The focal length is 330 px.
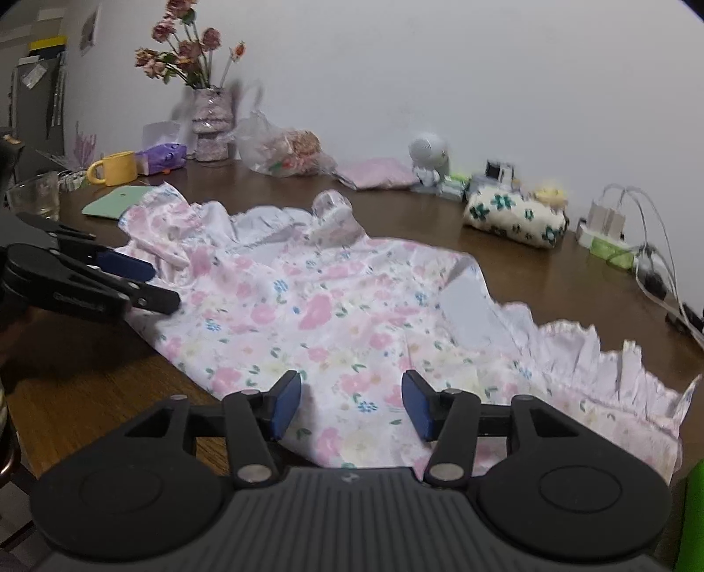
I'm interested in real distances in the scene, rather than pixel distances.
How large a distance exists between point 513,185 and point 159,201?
0.597 meters

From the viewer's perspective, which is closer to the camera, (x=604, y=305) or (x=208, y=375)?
(x=208, y=375)

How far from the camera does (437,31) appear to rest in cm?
53.0

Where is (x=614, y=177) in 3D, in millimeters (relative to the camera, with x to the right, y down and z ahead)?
(541, -251, 486)

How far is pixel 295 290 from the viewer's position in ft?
0.789

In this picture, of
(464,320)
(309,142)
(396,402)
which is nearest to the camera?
(396,402)

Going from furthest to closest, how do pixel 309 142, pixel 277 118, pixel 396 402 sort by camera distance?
pixel 277 118
pixel 309 142
pixel 396 402

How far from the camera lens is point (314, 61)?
2.278ft

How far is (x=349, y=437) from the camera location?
14.5 centimetres

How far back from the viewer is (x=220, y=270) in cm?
24.6

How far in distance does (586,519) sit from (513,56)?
0.762 metres

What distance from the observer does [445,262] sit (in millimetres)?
307

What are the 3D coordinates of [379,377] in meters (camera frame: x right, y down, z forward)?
(0.014, 0.043, 0.177)

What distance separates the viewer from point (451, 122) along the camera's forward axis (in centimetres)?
62.1

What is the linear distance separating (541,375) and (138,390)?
0.243 m

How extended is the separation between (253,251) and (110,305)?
156 mm

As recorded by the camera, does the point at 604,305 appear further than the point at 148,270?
Yes

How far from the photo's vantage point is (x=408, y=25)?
54.9 centimetres

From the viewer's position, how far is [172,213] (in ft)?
0.899

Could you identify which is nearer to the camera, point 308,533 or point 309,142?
point 308,533

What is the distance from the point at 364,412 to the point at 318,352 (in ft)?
0.157

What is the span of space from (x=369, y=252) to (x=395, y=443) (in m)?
0.217

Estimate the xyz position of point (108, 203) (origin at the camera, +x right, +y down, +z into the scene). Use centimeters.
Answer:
(-41.7, -16.4, 42.8)
